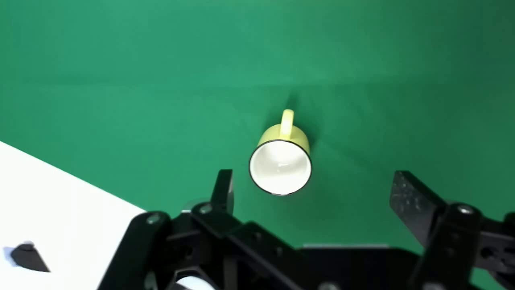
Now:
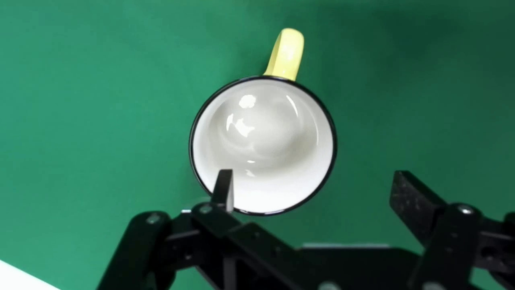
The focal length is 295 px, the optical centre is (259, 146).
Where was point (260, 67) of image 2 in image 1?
[279, 118]
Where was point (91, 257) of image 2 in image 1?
hidden
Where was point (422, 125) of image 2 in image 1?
[373, 136]
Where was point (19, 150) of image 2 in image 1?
[171, 167]
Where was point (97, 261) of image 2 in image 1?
hidden
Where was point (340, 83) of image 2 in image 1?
[322, 120]
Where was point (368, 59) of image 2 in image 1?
[335, 106]
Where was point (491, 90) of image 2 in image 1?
[412, 113]
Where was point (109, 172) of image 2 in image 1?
[212, 174]
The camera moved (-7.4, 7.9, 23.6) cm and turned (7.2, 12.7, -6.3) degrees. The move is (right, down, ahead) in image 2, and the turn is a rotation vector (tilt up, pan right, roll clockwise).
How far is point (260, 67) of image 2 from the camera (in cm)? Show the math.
In image 1: (279, 118)
Lens distortion: small
Without the rotation = (279, 118) rotated by (-7.2, -12.7, 6.3) degrees = (214, 154)
Disparity in y = 154 - 67 = 87 px
Pixels from centre = 154 - 146 = 8 px
Depth = (focal length * move down - pixels from centre * move ahead) / disparity = (295 * 7.9 - 8 * 23.6) / 87 = (2330.5 - 188.8) / 87 = 2141.7 / 87 = 24.6 cm
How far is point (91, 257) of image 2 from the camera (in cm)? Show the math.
In image 1: hidden, so can't triangulate
Depth by eye ≈ 30.9 cm
